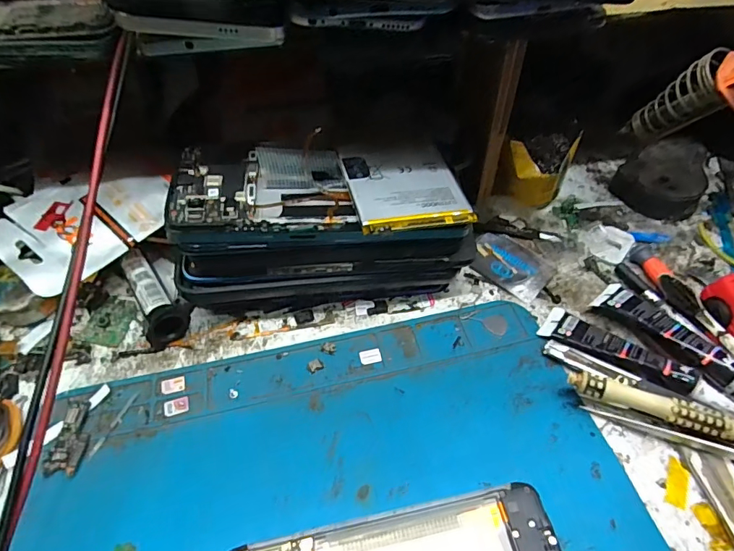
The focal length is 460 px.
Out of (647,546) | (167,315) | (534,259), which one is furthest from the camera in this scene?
(534,259)

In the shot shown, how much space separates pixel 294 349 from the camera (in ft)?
0.93

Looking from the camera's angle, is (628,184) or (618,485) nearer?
(618,485)

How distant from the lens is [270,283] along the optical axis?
277 mm

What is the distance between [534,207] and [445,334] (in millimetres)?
141

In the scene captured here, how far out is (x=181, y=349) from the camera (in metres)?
0.29

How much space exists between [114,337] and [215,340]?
0.06m

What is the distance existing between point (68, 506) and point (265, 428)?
0.10m

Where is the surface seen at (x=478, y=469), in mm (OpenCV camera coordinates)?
(58, 100, 236)

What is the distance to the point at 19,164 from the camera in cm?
32.1

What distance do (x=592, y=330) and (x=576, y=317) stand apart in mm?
15

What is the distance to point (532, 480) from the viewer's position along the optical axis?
0.756 feet

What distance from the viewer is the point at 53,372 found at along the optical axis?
7.84 inches

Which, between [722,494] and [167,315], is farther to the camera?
[167,315]

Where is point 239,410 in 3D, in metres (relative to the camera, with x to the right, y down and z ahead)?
(-0.070, 0.075, 0.259)

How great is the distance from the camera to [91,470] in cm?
24.0

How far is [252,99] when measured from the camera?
0.33 meters

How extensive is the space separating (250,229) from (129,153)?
0.483 feet

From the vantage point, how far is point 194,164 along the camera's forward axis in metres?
0.27

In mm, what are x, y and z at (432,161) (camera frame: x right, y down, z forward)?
(40, -69, 279)

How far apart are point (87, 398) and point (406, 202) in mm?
206

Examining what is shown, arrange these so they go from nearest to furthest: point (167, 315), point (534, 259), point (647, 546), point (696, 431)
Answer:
point (647, 546) → point (696, 431) → point (167, 315) → point (534, 259)
